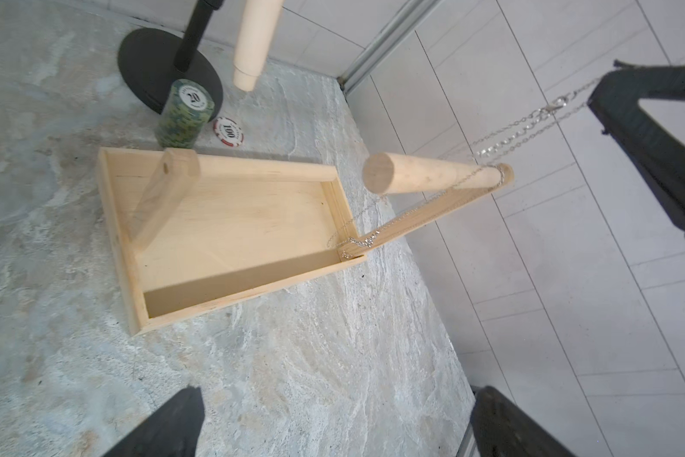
Q1. Turning the photo 90 degrees so its right edge becomes the bottom, would the red-white chip at <227, 129> be below or above the gripper?
A1. Above.

Q2. Should a hand pushing the green patterned roll toward the gripper rest on its right side, camera's view?
A2. No.

